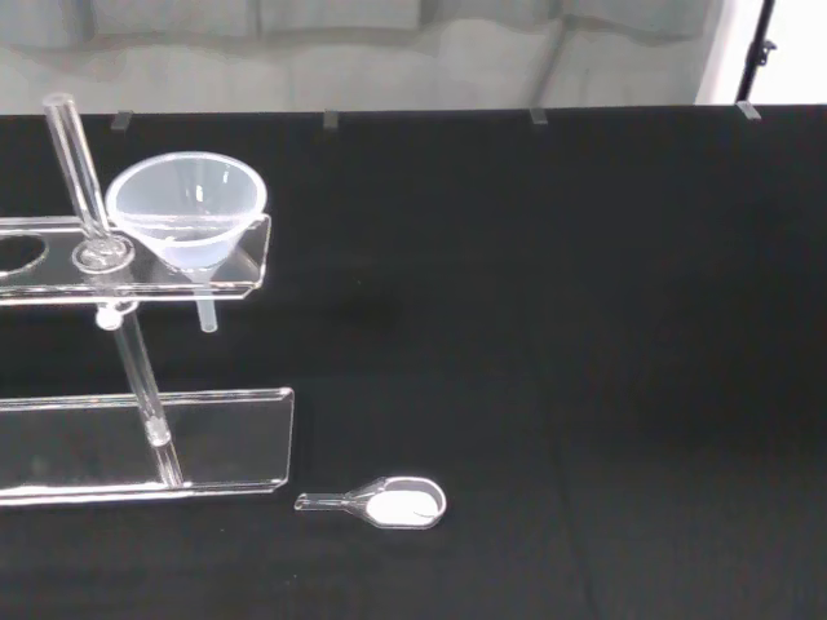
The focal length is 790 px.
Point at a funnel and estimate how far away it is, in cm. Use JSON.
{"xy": [188, 206], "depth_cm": 48.5}
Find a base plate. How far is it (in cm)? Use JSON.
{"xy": [70, 448], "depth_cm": 60.4}
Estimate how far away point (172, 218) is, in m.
0.479
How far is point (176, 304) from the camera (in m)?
0.732
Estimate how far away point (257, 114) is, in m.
1.018
